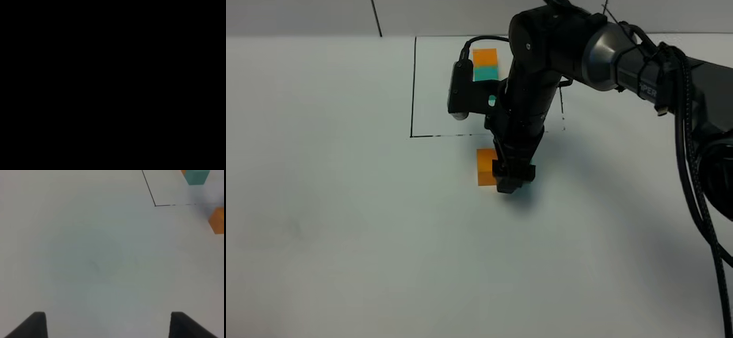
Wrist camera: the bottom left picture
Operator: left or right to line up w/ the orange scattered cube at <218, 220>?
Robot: right
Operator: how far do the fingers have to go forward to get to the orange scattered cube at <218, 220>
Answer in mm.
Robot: ~299 millimeters
